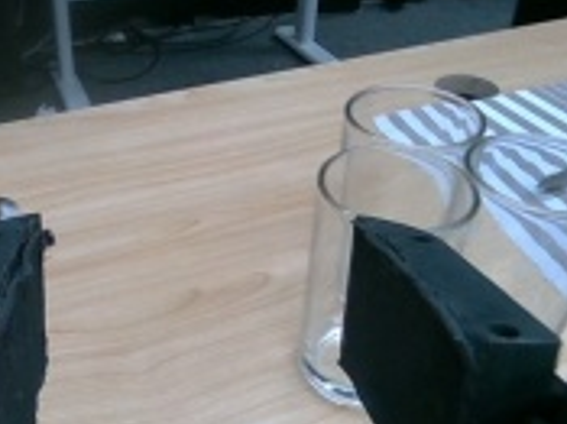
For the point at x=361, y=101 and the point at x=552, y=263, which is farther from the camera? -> the point at x=361, y=101
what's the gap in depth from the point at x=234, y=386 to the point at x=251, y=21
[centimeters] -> approx. 205.1 cm
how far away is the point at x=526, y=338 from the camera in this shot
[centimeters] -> approx. 7.6 cm
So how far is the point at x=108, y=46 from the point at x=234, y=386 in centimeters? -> approx. 200.4 cm
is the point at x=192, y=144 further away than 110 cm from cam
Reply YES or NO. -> NO
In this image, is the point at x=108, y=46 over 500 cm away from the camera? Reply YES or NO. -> NO
